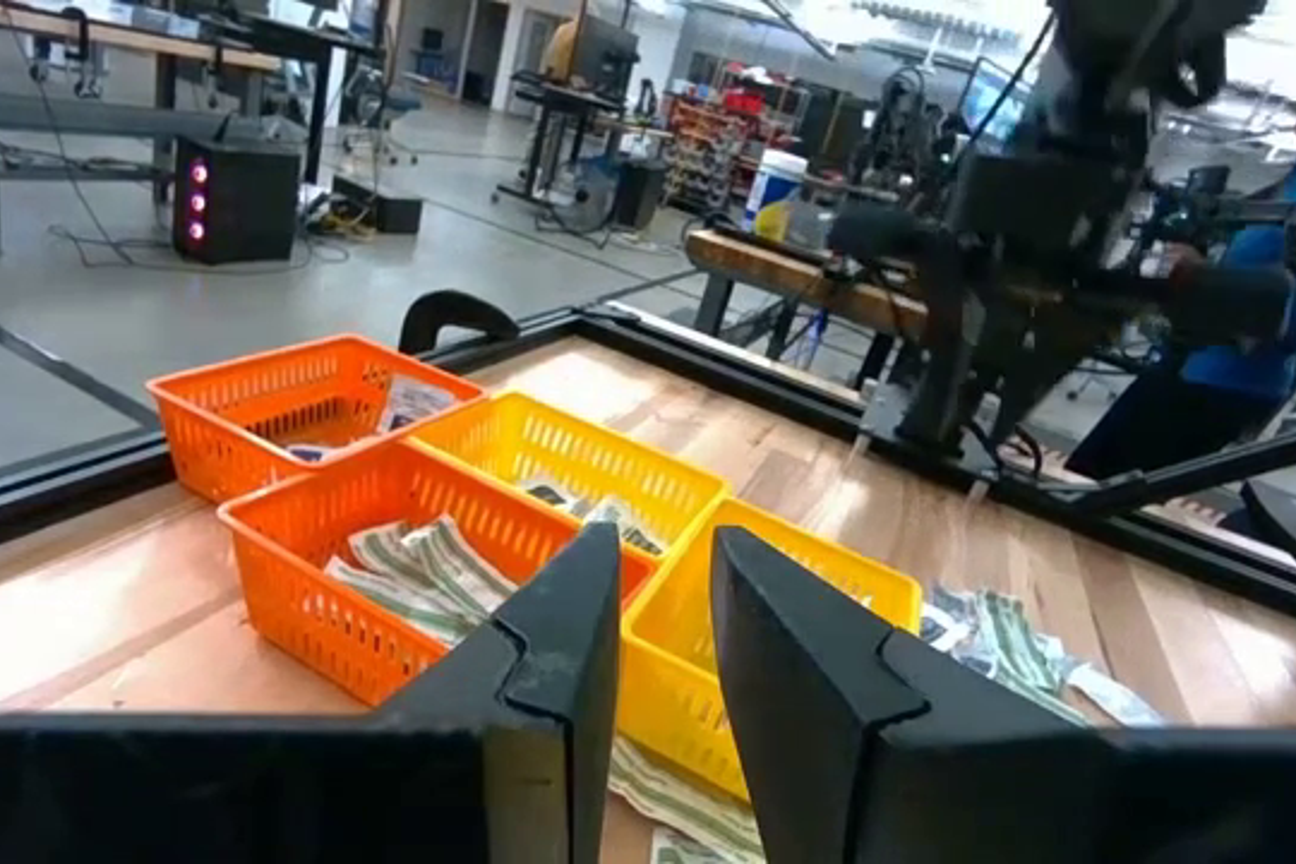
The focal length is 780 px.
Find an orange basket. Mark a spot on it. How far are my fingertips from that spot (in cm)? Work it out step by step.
Where the fingertips would meet: pixel (671, 572), depth ≈ 11.0 cm
Orange basket: pixel (301, 394), depth ≈ 48.0 cm
Forward = object depth - fingertip depth = 48.0 - 11.0 = 37.0 cm
Right of the fingertips ≈ -19.4 cm
Down from the fingertips ≈ -4.5 cm
Straight-line distance = √(forward² + right² + down²) = √(37.0² + (-19.4)² + (-4.5)²) = 42.0 cm
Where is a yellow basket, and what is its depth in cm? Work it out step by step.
Location: (510, 435)
Opposite edges: (559, 484), (587, 420)
Apparent span = √((587 - 559)² + (484 - 420)²) = 70 px
Real span ≈ 4.5 cm
Distance = focal length × real span / apparent span = 780 × 4.5 / 70 = 50.1 cm
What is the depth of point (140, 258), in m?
2.688
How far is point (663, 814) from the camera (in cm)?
29.2
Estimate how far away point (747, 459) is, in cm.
60.4
